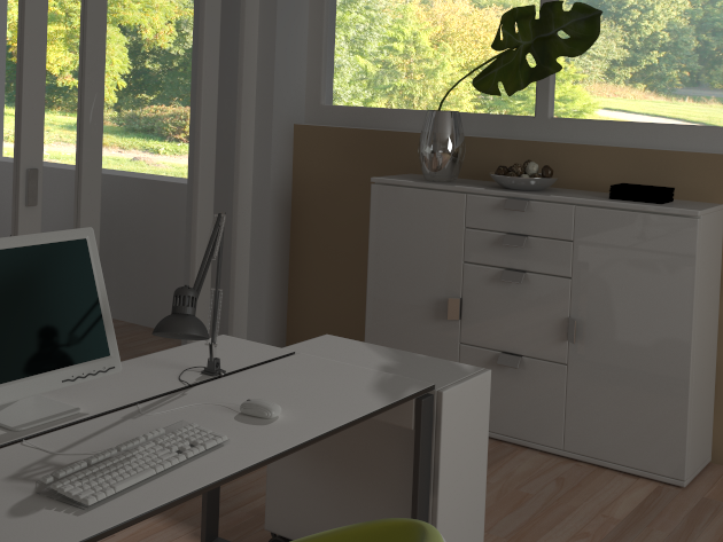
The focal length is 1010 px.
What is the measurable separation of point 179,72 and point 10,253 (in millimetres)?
2514

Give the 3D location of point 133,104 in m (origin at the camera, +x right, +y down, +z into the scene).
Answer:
(-1.05, -0.76, 4.59)

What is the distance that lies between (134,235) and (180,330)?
2.39m

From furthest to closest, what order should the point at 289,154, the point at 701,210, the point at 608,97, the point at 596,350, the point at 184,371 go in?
the point at 289,154 > the point at 608,97 > the point at 596,350 > the point at 701,210 > the point at 184,371

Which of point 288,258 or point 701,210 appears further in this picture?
point 288,258

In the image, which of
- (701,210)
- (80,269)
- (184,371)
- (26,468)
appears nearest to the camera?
(26,468)

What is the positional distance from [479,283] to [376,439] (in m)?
1.58

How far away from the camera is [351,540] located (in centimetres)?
180

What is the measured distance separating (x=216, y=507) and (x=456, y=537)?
2.71 feet

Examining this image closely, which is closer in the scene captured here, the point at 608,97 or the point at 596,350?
the point at 596,350

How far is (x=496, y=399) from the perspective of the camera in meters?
4.56

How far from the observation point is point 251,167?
5.40 m

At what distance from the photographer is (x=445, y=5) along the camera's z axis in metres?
4.97

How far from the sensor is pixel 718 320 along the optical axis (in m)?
4.35

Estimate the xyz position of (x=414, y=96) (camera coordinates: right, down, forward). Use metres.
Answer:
(0.28, -0.89, 5.14)

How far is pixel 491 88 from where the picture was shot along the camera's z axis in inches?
178

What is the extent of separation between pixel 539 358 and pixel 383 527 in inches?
107

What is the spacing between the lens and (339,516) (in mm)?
3200

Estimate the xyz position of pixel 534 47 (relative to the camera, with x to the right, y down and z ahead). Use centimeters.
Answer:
(76, -98, 435)

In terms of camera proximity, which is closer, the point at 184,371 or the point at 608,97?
the point at 184,371

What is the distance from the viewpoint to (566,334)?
4.33 metres

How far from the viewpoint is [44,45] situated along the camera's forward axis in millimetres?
4093

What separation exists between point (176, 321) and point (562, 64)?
111 inches
